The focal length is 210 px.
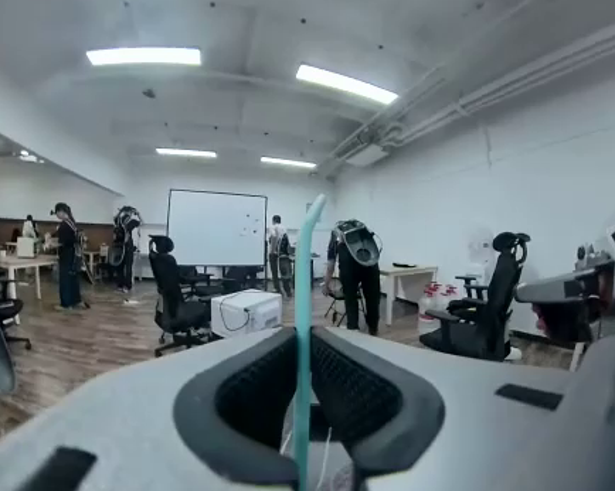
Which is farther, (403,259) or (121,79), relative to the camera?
(403,259)

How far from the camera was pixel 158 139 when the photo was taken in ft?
11.753

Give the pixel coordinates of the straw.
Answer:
(303, 331)

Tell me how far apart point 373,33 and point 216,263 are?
3.471 meters

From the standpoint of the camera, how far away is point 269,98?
9.414ft

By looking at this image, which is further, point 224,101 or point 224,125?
point 224,125

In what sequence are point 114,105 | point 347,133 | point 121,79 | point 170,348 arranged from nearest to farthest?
1. point 170,348
2. point 121,79
3. point 114,105
4. point 347,133

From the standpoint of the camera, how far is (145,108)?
279.0 cm

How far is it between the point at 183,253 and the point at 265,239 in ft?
3.366

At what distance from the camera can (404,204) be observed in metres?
3.762

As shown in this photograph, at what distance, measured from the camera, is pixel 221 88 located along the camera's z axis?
2573mm

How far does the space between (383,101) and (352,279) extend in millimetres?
2206

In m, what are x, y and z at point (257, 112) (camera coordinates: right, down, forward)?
(-0.932, -2.462, 3.439)

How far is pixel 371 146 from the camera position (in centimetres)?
359.6

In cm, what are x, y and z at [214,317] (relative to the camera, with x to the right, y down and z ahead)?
(-62.2, 50.0, 135.7)

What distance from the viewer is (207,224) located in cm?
241.9

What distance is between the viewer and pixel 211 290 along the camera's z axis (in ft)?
9.356

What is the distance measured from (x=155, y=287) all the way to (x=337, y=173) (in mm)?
5719
